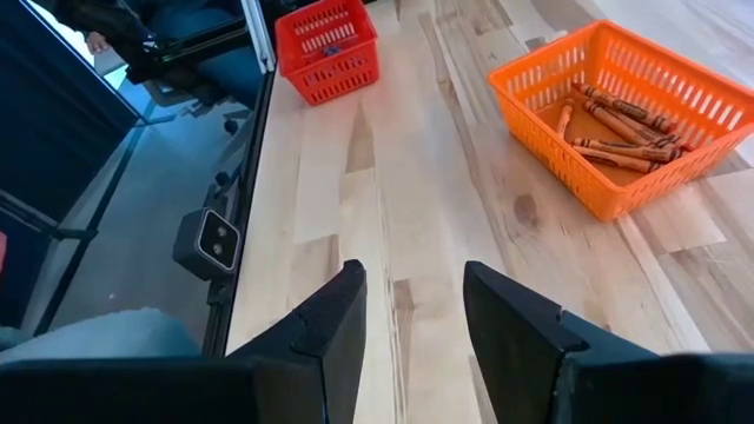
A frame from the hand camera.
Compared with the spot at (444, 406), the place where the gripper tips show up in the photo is higher.
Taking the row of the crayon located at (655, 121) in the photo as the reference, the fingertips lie below it.
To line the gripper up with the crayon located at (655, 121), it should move 19.6 cm to the right and 1.9 cm up.
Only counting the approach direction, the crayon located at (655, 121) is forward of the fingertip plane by 20.0 cm.
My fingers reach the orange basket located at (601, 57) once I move 17.5 cm to the right, 6.6 cm up and 25.5 cm forward.
